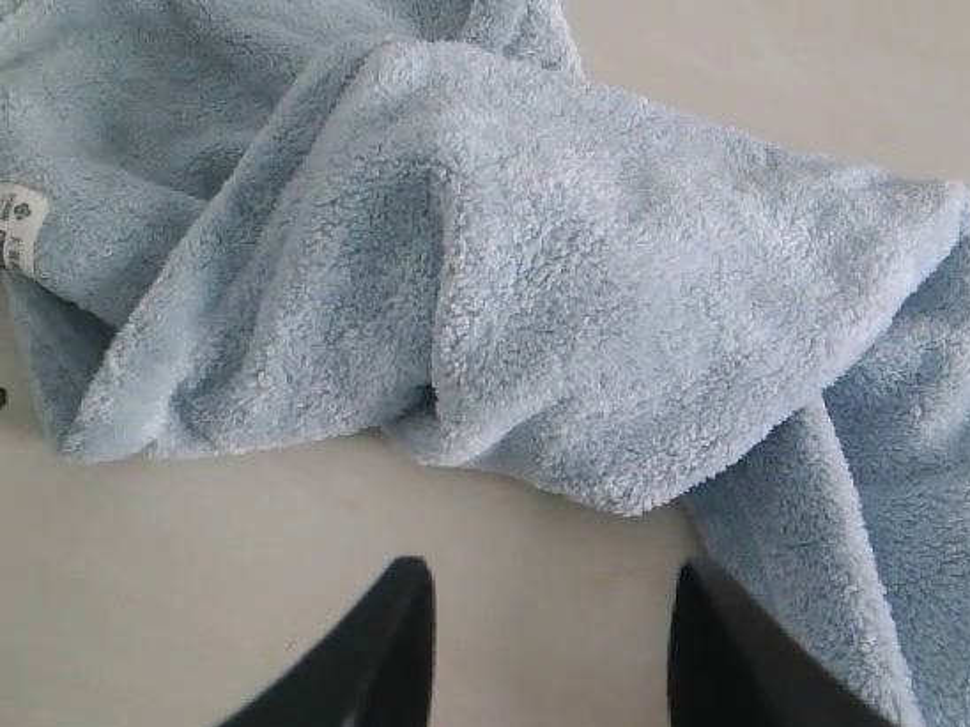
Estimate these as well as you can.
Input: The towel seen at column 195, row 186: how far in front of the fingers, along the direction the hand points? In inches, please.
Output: 8.1 in
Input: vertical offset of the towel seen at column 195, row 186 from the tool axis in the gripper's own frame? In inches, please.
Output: up by 1.2 in
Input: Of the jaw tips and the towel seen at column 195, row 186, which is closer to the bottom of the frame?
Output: the jaw tips
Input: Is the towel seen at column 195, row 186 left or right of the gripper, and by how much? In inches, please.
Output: left by 4.8 in
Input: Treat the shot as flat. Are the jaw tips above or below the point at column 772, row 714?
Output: above
